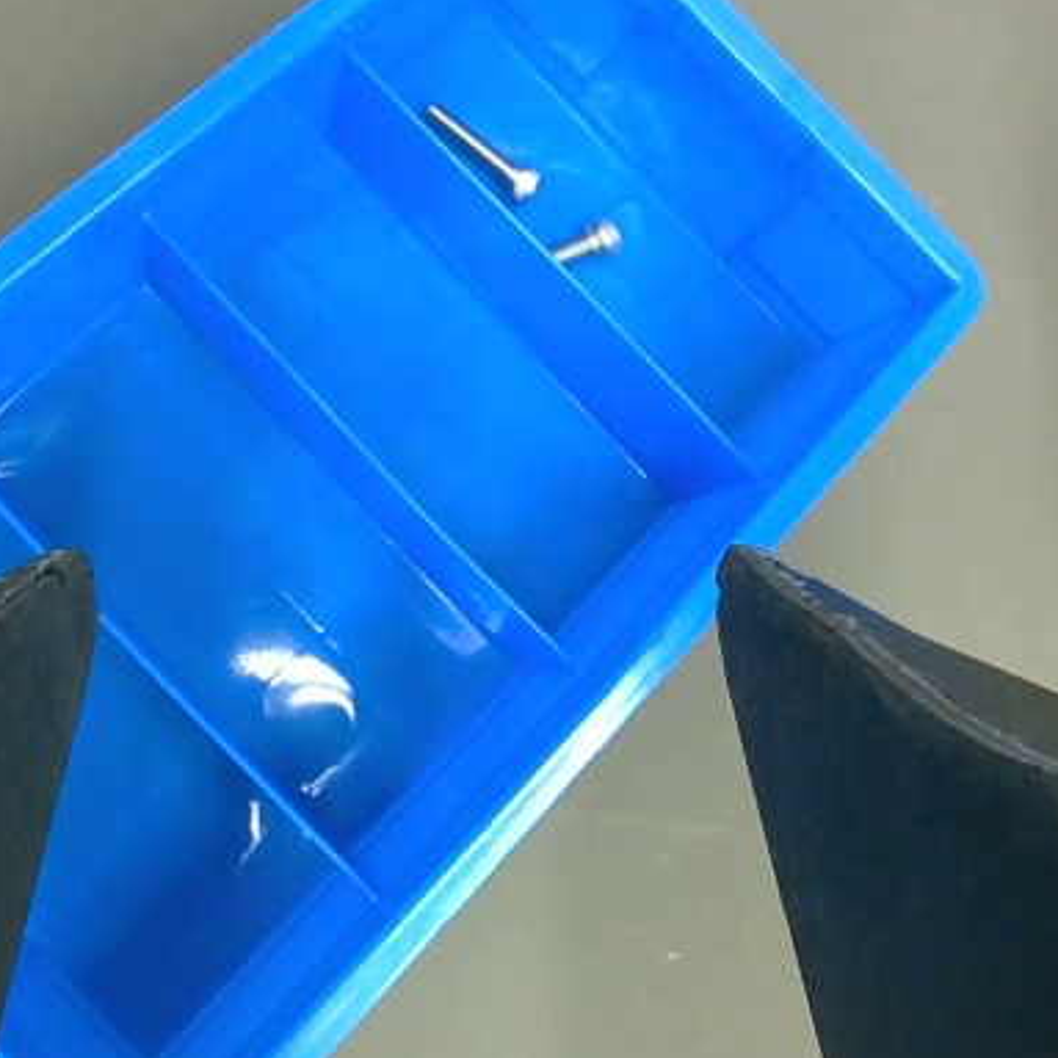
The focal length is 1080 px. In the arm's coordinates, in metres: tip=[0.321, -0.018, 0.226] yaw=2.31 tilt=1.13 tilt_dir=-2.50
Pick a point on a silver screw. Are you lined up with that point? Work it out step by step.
Silver screw: pixel (520, 178)
Where the gripper would land if lowered straight down: (281, 652)
Gap right in the image ≈ 0.079 m
Gap up in the image ≈ 0.166 m
Image right, in the arm's axes = (cos(yaw), sin(yaw)) = (cos(2.31), sin(2.31)) = (-0.674, 0.739)
Image up, in the arm's axes = (-sin(yaw), cos(yaw)) = (-0.739, -0.674)
Move = gap right × image right + gap up × image up = 0.079 × (-0.674, 0.739) + 0.166 × (-0.739, -0.674) = (-0.176, -0.054) m
Target = tip + move = (0.321, -0.018) + (-0.176, -0.054) = (0.145, -0.072) m
Length of the move = √((-0.176)² + (-0.054)²) = 0.184 m
Lined up (within 0.02 m)? 0.184 ≥ 0.02, so no
